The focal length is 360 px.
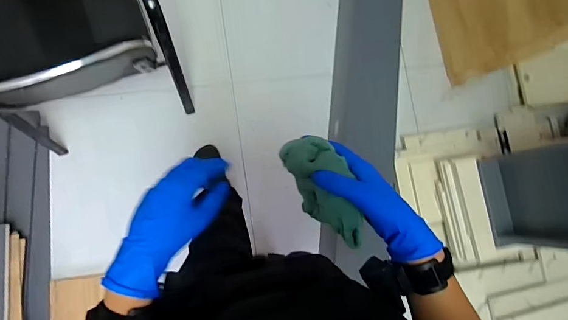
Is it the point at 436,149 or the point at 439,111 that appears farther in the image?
the point at 439,111

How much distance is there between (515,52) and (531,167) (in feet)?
1.703

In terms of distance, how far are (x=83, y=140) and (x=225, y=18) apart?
756 mm

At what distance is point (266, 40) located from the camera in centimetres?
155.4

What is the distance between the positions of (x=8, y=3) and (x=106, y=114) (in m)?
0.475

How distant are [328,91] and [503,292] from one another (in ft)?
3.495

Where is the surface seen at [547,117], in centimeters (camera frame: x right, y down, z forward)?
(131.3, -21.4, 178.6)

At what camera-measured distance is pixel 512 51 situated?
57.31 inches

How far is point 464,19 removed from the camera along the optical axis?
5.148 ft

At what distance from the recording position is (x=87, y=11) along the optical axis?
1031 mm

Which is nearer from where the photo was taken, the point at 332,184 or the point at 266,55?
the point at 332,184

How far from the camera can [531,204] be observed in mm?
1273

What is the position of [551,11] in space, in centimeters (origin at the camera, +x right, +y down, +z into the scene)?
(93.4, -51.9, 124.8)

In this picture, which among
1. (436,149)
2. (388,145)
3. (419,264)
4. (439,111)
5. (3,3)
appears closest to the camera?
(419,264)

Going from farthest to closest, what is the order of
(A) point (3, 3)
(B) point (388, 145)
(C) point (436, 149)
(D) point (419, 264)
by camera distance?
(C) point (436, 149)
(B) point (388, 145)
(A) point (3, 3)
(D) point (419, 264)

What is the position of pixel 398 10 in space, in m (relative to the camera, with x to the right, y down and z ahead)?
(0.428, -0.560, 1.343)

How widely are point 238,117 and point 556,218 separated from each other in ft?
3.909

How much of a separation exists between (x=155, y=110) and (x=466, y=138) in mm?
1359

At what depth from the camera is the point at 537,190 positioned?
1.240 metres

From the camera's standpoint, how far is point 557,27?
1.278 meters

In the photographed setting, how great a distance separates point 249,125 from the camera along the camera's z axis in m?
1.495

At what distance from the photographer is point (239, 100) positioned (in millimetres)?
1478
